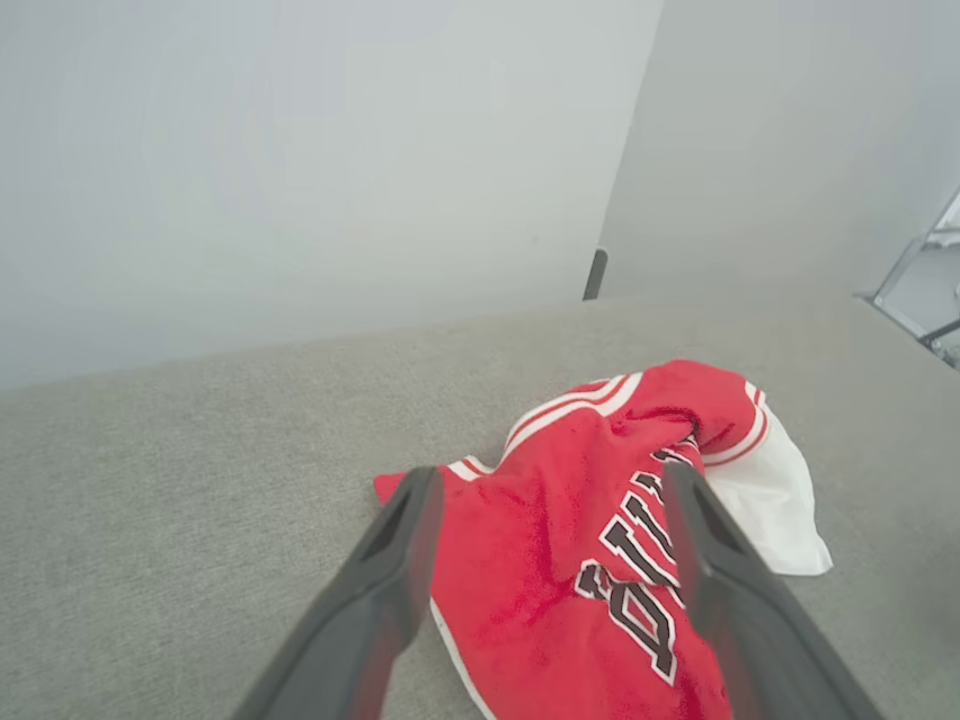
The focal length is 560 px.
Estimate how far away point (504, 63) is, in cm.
52.7
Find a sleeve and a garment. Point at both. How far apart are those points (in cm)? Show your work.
Sleeve: at (755, 465), depth ≈ 32.9 cm
Garment: at (585, 663), depth ≈ 21.2 cm
Gap in the image plane ≈ 12.2 cm
Depth gap = 32.9 − 21.2 = 11.7 cm
Total distance = √(gap in the image plane² + depth gap²) = √(12.2² + 11.7²) = 16.9 cm
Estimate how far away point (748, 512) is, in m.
0.326
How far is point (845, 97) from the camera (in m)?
0.846
